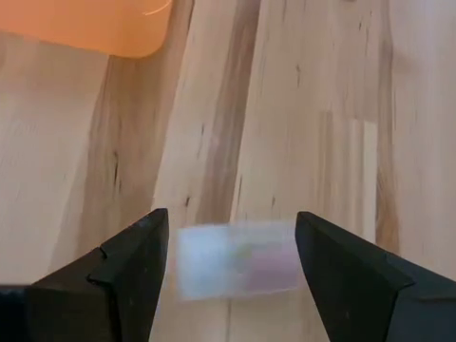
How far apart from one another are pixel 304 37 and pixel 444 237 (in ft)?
0.529

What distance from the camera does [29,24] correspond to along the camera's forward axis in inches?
7.14

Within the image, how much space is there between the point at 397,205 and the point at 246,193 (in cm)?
9.9

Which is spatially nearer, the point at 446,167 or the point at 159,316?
the point at 159,316

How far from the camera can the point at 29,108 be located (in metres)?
0.170

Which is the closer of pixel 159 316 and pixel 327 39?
pixel 159 316

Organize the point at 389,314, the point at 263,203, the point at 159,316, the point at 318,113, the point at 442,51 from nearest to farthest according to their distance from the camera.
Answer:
1. the point at 389,314
2. the point at 159,316
3. the point at 263,203
4. the point at 318,113
5. the point at 442,51

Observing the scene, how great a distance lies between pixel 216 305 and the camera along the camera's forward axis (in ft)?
0.539

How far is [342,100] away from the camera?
0.213m

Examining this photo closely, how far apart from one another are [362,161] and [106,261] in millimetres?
180

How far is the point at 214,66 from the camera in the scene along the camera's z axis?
201mm

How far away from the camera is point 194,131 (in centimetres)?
18.7

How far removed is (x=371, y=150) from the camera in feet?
0.680

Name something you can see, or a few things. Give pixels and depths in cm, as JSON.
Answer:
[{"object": "pale pill bottle", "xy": [237, 260], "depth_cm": 17.2}]

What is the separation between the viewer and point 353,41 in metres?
0.228

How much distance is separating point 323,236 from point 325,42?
180 millimetres

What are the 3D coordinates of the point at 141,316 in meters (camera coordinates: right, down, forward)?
(-0.022, 0.036, 0.075)

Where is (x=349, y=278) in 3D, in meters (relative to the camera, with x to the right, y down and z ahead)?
(0.029, 0.026, 0.075)
